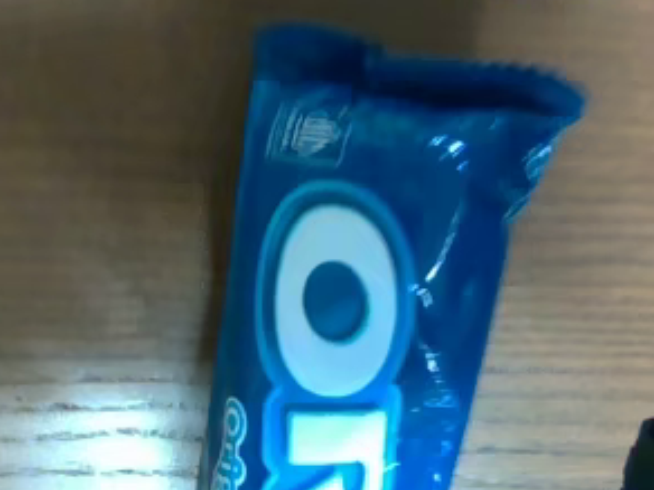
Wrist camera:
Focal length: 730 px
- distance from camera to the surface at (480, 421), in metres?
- approximately 0.158 m
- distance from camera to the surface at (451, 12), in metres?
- approximately 0.145 m
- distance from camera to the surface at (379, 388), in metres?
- approximately 0.112 m
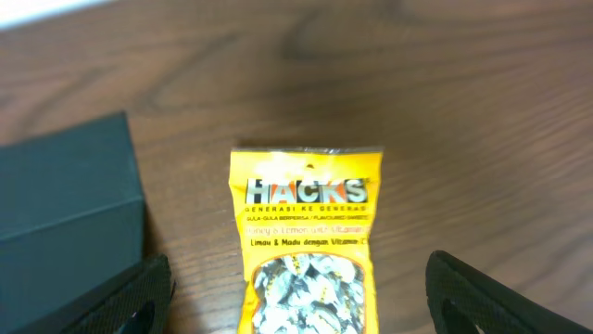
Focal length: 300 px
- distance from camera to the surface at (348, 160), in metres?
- approximately 0.226 m
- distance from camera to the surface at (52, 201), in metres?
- approximately 0.246 m
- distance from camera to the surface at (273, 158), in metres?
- approximately 0.229 m
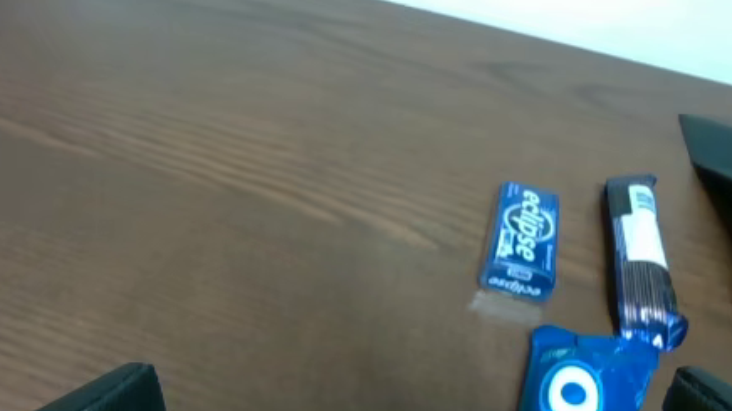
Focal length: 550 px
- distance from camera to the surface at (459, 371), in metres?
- approximately 0.265 m
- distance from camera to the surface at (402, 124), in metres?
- approximately 0.417 m
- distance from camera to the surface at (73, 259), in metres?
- approximately 0.294 m
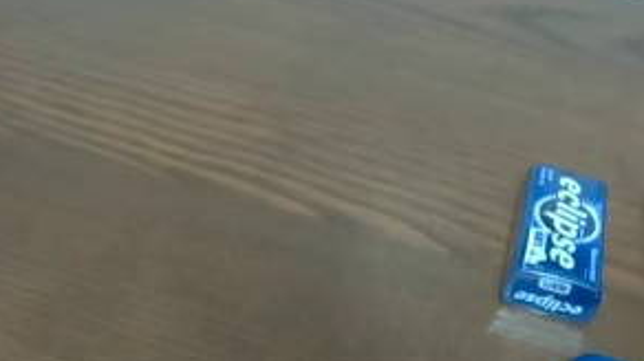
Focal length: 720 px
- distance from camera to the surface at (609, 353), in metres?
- approximately 0.285 m
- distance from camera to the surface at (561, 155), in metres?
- approximately 0.384 m
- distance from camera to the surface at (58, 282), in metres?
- approximately 0.297 m
